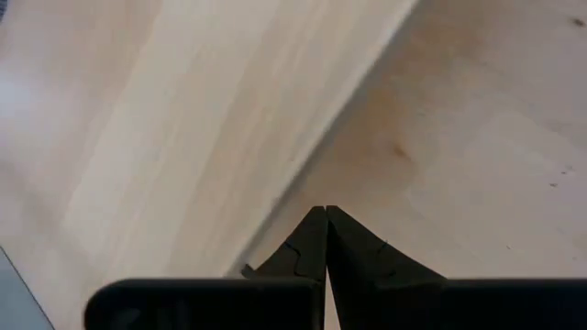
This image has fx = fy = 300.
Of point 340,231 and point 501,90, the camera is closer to point 340,231.
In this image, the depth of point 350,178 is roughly 242 mm.
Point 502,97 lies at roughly 199 mm from the camera.
